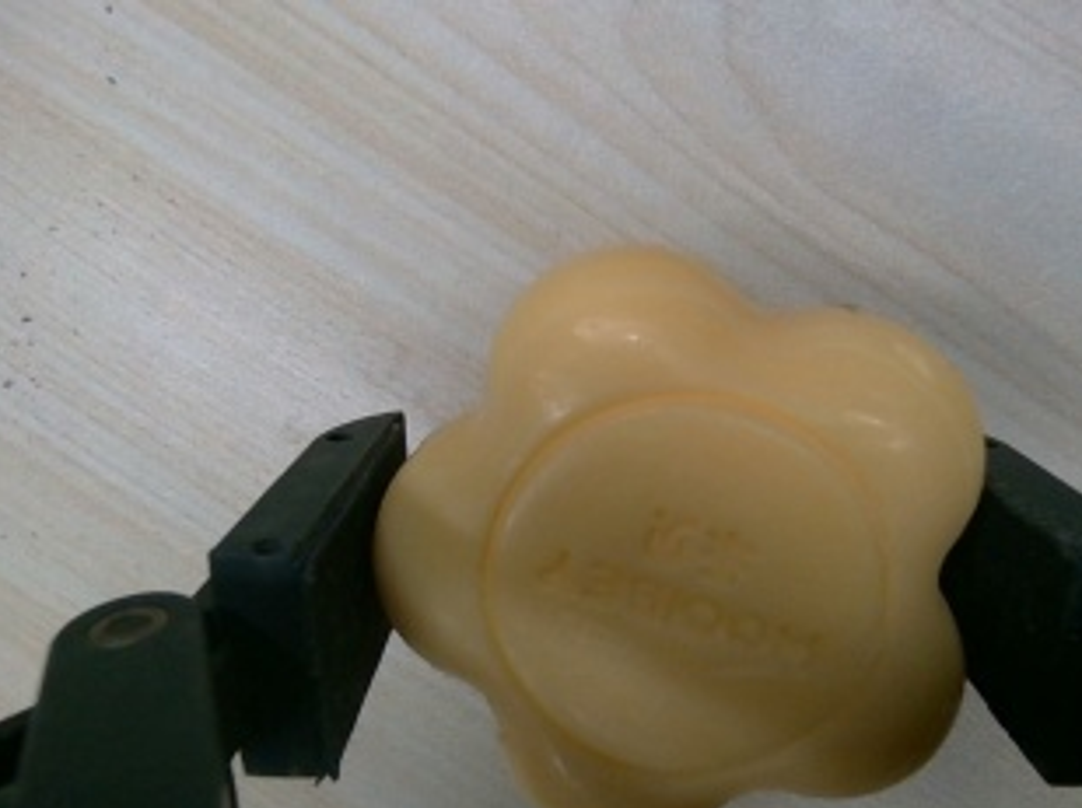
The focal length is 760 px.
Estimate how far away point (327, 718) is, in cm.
7.0
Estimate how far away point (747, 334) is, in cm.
7.3
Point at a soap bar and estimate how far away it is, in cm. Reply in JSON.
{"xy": [670, 529], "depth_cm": 6.9}
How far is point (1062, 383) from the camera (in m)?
0.113
